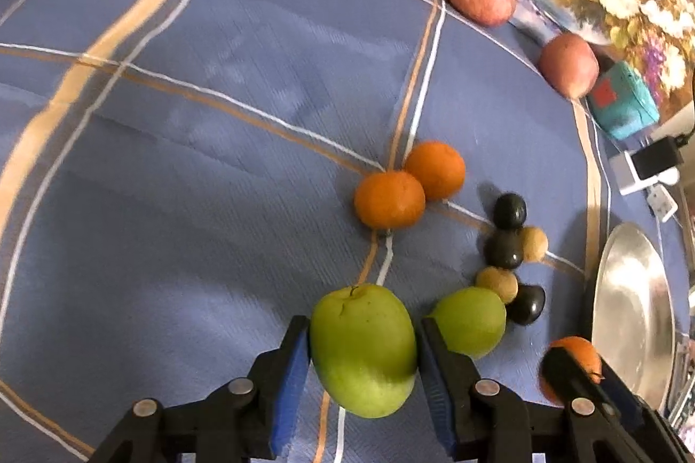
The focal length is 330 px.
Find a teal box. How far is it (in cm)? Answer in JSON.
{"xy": [622, 104], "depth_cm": 29.4}
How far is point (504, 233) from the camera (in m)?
0.20
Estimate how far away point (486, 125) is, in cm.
23.7
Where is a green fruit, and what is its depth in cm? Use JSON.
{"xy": [361, 328], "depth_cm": 10.0}
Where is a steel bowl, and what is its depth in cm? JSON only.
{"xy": [631, 311], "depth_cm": 26.2}
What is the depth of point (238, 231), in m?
0.15
